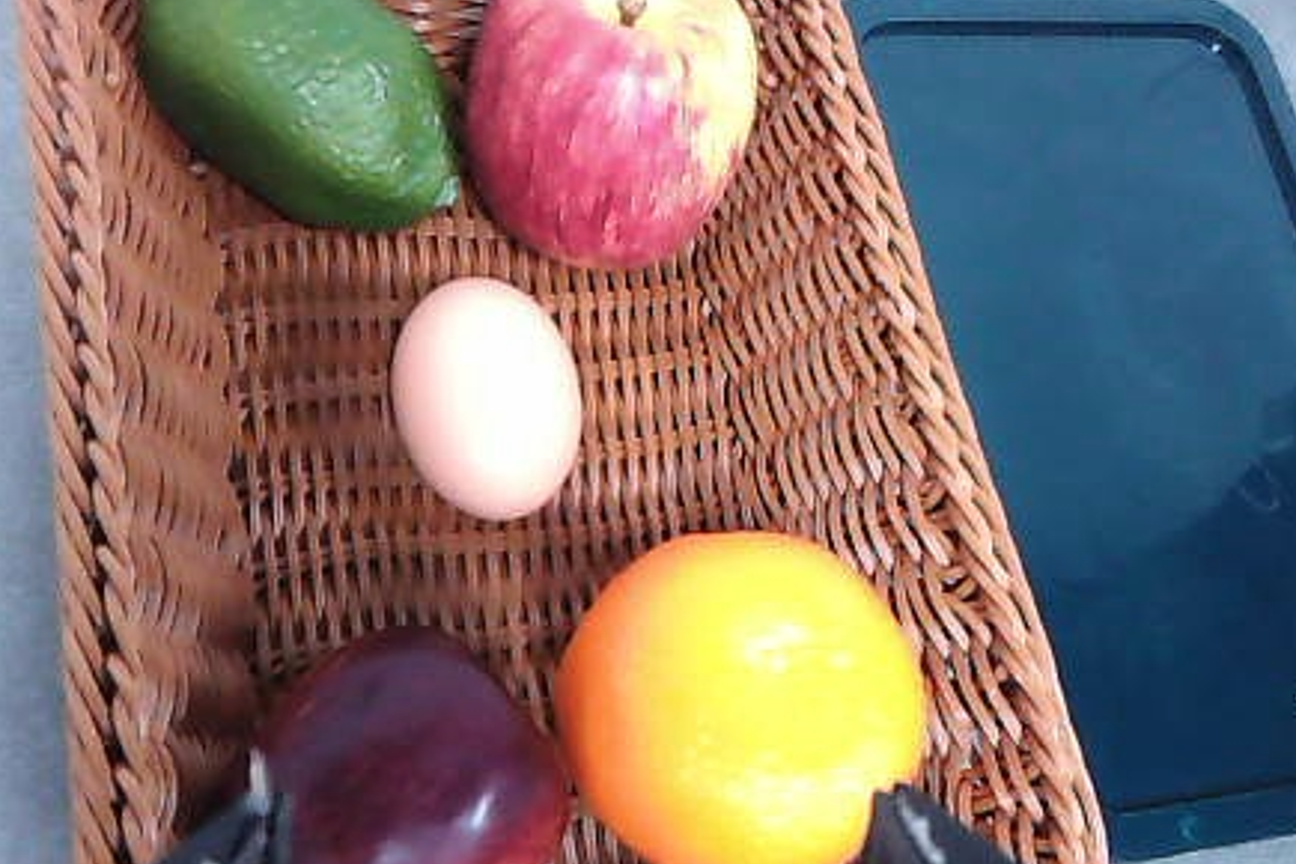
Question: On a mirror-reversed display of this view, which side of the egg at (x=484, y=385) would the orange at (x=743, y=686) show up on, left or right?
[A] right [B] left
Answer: B

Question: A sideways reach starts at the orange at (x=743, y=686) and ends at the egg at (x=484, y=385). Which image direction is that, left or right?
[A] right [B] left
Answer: B

